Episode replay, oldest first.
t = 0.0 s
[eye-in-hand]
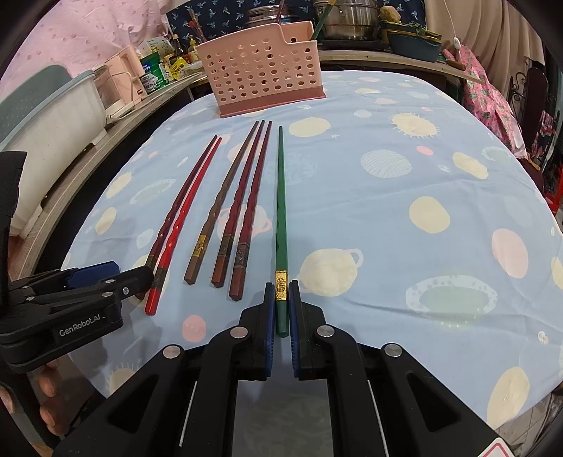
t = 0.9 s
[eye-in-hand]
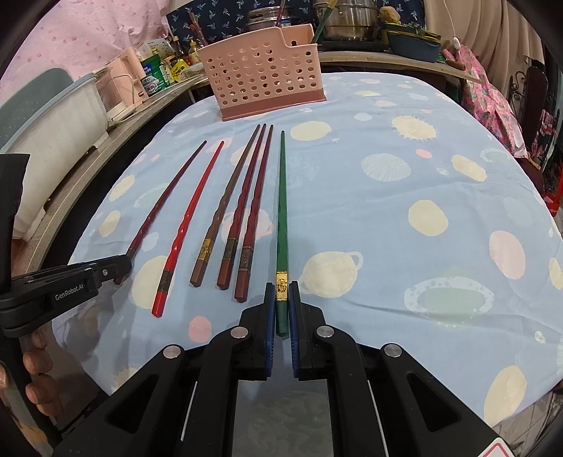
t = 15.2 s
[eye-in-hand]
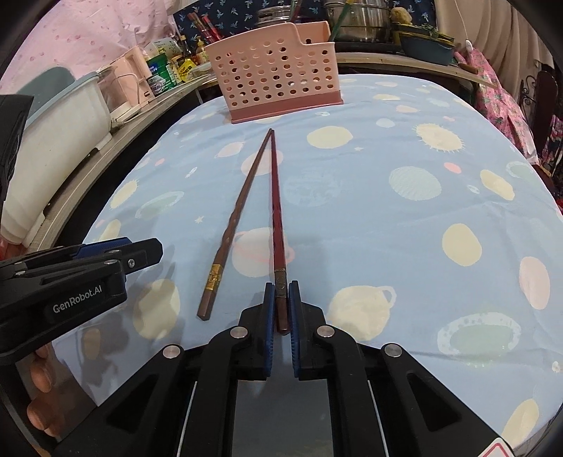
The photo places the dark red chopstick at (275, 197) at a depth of 18.0 cm.
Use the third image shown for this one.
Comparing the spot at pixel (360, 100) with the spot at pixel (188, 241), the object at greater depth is the spot at pixel (360, 100).
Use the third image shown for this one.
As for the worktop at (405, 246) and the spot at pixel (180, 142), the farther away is the spot at pixel (180, 142).
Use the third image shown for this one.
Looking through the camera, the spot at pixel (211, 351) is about 6.5 cm away.
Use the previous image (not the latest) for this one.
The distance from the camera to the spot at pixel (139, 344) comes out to 12.8 cm.
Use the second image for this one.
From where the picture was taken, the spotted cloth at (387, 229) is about 14.6 cm away.
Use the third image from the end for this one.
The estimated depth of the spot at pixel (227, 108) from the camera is 32.1 cm.
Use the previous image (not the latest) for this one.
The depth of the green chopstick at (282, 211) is 17.2 cm.
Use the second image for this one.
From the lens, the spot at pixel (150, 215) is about 21.5 cm away.
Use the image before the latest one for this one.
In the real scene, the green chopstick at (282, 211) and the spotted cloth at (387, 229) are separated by 8.2 cm, point to point.
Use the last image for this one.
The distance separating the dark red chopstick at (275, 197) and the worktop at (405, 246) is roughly 10.8 cm.
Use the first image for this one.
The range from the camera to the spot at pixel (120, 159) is 35.8 cm.
